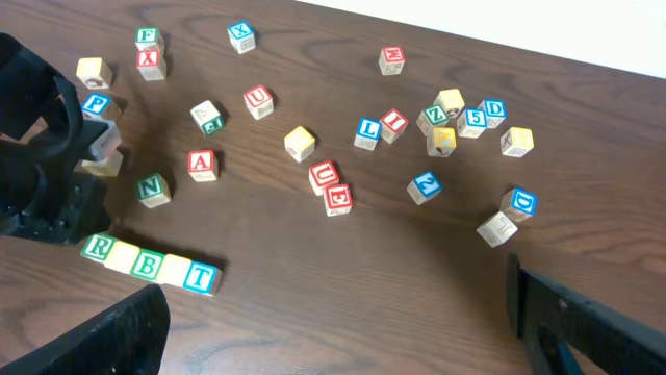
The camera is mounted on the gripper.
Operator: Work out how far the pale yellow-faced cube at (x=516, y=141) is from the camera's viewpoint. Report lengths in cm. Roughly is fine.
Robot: Estimated at 47 cm.
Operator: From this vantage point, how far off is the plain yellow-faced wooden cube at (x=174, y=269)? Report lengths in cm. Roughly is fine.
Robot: Depth: 37 cm.
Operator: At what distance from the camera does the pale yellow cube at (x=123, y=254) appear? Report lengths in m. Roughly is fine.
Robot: About 0.38 m.
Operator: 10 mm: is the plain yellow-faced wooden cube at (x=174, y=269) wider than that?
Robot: Yes.
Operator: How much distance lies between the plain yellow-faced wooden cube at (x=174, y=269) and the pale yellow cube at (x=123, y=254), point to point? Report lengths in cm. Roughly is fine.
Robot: Looks like 6 cm.
